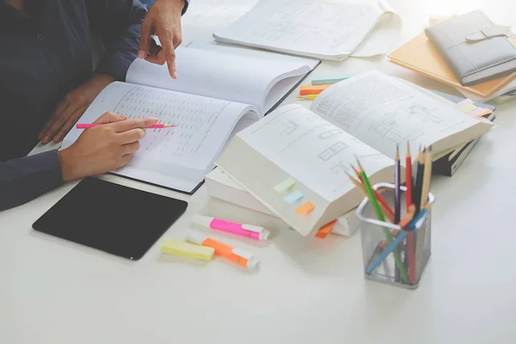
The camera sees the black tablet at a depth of 1.4 m.
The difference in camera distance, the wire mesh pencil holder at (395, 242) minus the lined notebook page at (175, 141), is -0.3 m.
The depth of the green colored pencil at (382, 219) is 1.1 m.
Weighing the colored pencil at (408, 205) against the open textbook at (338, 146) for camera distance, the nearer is the colored pencil.
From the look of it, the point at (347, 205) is 1.3 m from the camera.
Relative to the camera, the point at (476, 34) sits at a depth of 1.6 m.
